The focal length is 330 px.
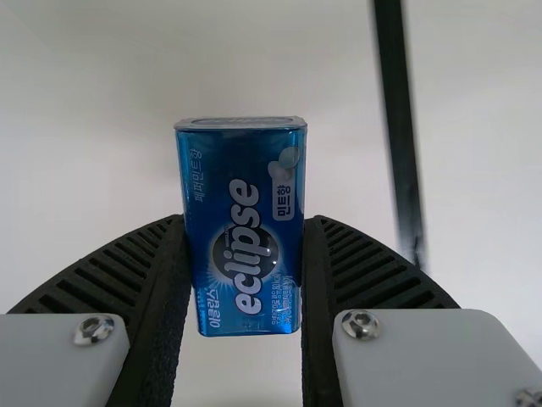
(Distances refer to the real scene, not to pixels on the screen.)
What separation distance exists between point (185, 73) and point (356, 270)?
5.87 inches

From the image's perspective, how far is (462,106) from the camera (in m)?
0.19

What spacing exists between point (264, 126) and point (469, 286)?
0.20 meters

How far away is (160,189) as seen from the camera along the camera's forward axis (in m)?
0.20

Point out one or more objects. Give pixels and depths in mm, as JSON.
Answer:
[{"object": "blue box", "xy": [244, 230], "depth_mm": 103}]

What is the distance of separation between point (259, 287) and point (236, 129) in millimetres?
51

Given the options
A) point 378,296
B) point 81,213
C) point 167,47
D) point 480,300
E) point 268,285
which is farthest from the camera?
point 480,300

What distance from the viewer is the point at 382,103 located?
0.19 meters

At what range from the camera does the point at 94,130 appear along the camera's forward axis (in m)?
0.19

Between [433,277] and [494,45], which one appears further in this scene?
[433,277]

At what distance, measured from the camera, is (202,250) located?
10.5 cm

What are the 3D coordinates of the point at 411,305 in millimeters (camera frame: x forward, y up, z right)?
(75, -23, 32)

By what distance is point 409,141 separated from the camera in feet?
0.64

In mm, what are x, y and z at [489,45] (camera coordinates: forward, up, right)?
(184, 88, 121)

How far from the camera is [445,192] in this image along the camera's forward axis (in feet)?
0.67

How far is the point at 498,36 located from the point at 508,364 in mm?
195

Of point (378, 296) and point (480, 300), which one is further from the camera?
point (480, 300)

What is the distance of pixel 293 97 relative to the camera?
188mm
